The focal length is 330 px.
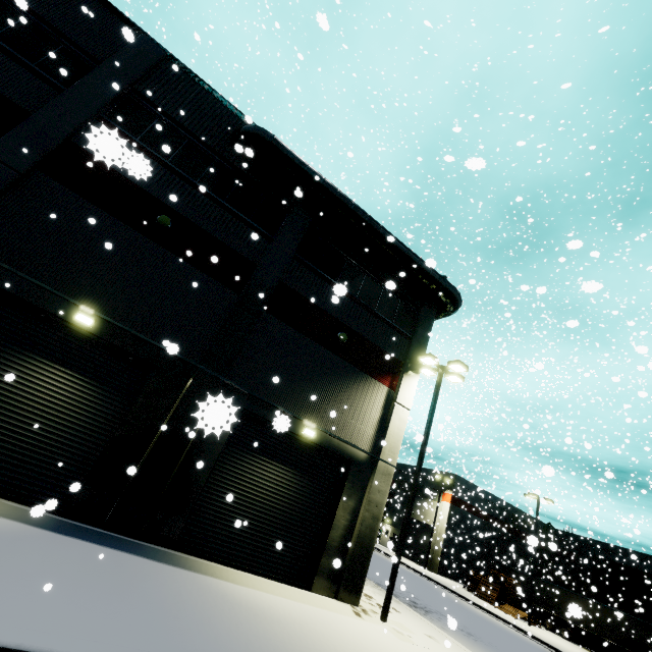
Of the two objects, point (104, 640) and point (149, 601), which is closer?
point (104, 640)

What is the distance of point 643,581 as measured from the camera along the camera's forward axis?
31391mm

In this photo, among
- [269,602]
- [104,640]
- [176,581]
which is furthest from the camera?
[269,602]

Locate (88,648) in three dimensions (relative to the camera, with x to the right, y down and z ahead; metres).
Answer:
(-3.18, 4.31, 4.36)

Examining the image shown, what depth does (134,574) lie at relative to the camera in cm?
700

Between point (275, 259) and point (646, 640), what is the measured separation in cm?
4227

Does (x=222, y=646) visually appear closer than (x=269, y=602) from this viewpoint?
Yes

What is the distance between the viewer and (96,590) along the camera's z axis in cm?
581

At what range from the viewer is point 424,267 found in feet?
51.5

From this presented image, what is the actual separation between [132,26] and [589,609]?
52.2 metres

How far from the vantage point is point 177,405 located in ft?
33.2

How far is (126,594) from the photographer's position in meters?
6.10

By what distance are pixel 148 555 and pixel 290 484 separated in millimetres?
4859

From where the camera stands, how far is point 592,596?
3375cm

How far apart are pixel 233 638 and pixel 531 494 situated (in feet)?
109

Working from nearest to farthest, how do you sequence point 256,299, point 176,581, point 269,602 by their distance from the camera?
point 176,581, point 269,602, point 256,299

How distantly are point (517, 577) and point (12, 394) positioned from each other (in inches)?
1875

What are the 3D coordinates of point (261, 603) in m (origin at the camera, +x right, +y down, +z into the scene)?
(-1.65, 7.07, 8.30)

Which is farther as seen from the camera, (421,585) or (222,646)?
(421,585)

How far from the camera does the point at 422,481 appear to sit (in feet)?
146

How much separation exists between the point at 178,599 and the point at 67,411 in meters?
5.89

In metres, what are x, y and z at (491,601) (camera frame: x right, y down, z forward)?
(15.09, 25.12, 29.72)

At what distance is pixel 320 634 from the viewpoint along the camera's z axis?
8.00 m
